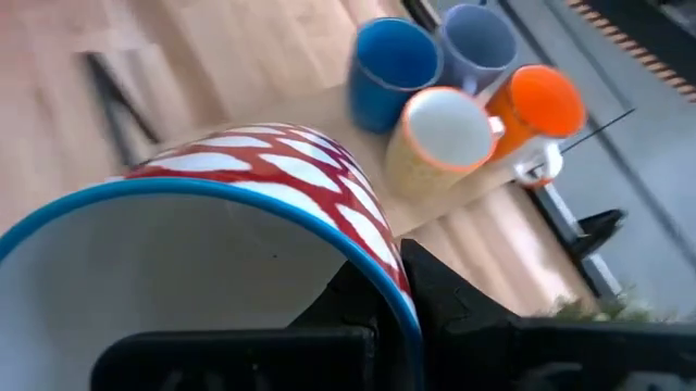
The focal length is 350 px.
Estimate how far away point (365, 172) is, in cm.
40.3
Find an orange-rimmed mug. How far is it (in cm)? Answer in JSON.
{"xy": [446, 136], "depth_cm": 33.1}
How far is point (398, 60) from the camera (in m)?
0.369
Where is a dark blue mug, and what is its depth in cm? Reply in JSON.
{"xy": [397, 54], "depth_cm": 36.6}
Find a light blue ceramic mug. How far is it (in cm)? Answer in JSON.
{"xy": [474, 34], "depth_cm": 40.1}
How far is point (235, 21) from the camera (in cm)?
49.5
